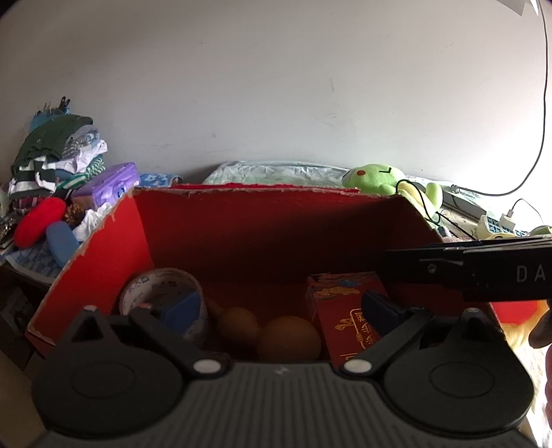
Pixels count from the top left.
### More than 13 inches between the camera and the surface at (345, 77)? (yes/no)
Yes

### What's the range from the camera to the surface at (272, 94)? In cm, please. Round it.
Approximately 58 centimeters

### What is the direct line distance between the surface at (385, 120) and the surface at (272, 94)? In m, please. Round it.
Approximately 0.29 meters

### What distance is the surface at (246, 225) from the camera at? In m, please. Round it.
Approximately 0.26 meters

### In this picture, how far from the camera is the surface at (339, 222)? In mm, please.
Approximately 259 millimeters

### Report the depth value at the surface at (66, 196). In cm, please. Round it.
Approximately 47 centimeters

